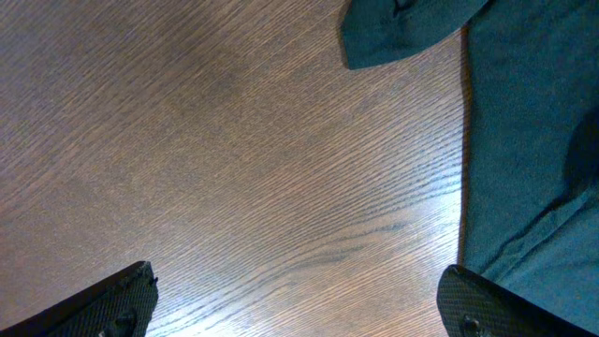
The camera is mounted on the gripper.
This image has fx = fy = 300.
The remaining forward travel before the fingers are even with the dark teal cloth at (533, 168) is 11.1 centimeters.
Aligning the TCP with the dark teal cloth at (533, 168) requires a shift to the right.
